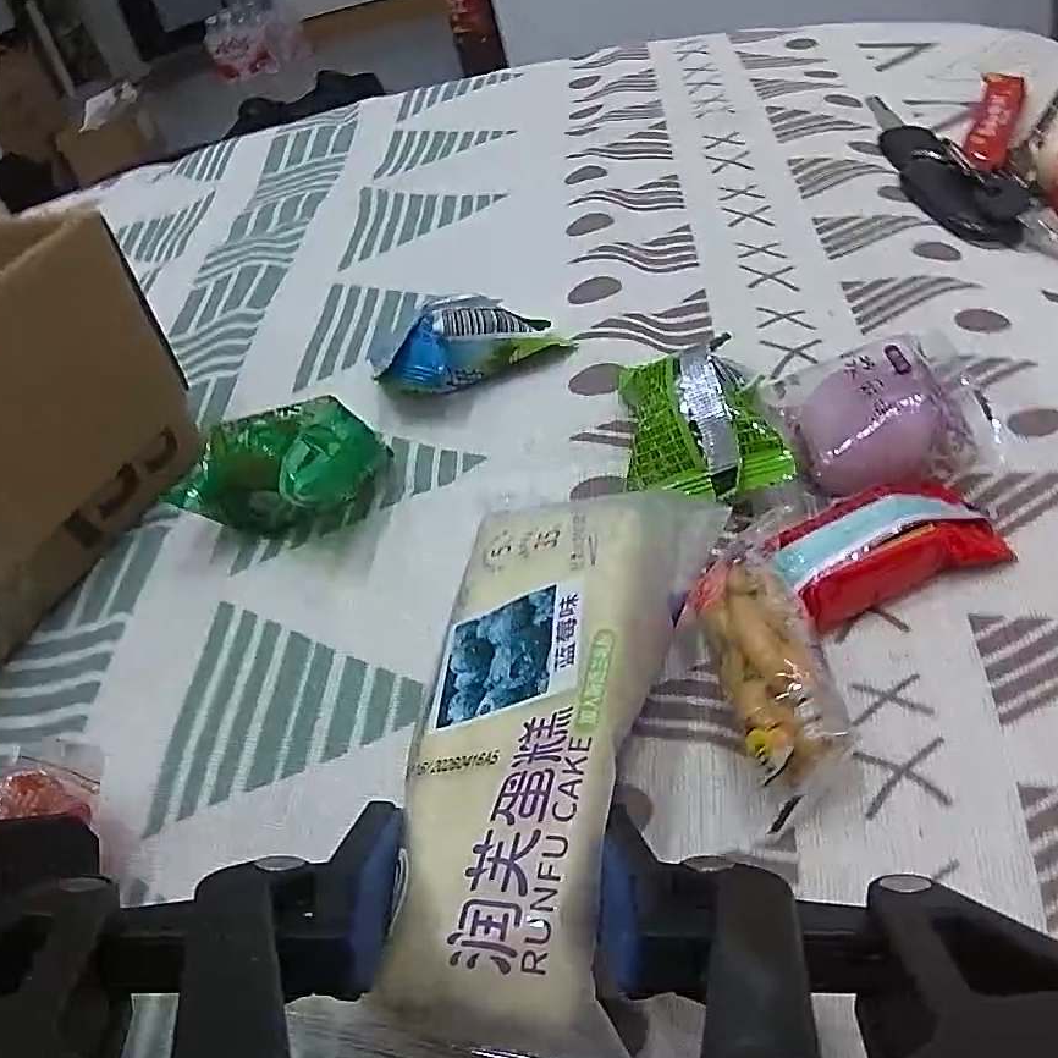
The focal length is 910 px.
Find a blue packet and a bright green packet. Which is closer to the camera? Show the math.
Blue packet: at (461, 341), depth ≈ 26.6 cm
Bright green packet: at (705, 440), depth ≈ 21.6 cm
Depths: 21.6 < 26.6
Closer: bright green packet
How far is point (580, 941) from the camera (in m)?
0.118
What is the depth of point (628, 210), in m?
0.329
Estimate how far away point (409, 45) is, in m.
2.013
